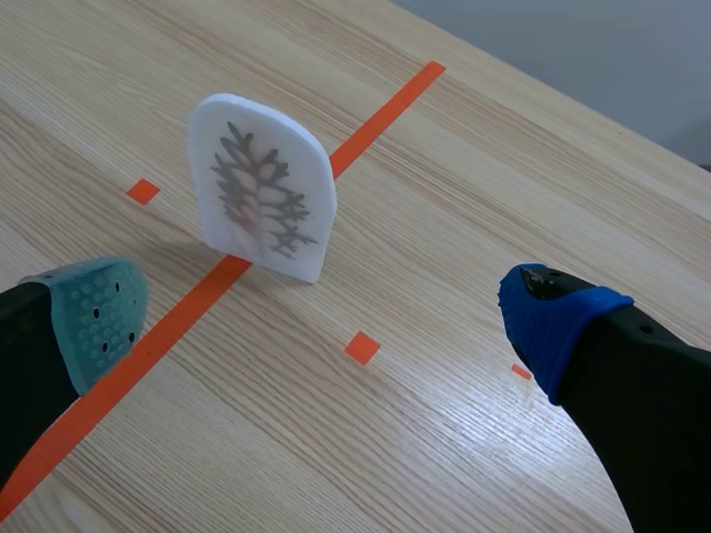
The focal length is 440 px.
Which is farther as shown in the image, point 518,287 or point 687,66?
point 687,66

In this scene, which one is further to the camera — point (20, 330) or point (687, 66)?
point (687, 66)

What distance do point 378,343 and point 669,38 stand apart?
115.4cm

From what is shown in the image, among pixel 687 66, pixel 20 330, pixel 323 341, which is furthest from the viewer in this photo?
pixel 687 66

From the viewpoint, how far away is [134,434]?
26.3 cm

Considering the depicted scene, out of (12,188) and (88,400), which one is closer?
(88,400)

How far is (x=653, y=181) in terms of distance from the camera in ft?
1.465

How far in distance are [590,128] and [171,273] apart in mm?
448

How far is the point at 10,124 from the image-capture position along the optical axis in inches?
14.15

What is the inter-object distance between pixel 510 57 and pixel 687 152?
0.791 metres

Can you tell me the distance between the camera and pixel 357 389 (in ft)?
0.977

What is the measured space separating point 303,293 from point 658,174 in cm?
39.5

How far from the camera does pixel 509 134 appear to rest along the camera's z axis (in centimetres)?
44.6

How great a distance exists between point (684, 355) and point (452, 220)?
32.4 centimetres

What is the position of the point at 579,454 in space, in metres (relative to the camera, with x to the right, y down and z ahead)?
(0.151, 0.132, 0.299)

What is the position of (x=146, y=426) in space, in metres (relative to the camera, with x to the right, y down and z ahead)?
(-0.134, 0.100, 0.266)

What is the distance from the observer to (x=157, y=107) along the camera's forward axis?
1.288 feet

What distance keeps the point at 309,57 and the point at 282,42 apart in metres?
0.034

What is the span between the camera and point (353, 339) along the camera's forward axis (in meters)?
0.315

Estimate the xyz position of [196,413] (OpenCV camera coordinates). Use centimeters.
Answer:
(-10.6, 9.5, 27.4)

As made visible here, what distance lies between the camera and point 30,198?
329mm

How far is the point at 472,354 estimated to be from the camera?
0.323 meters

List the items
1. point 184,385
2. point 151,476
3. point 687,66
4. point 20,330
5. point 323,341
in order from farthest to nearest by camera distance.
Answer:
1. point 687,66
2. point 323,341
3. point 184,385
4. point 151,476
5. point 20,330
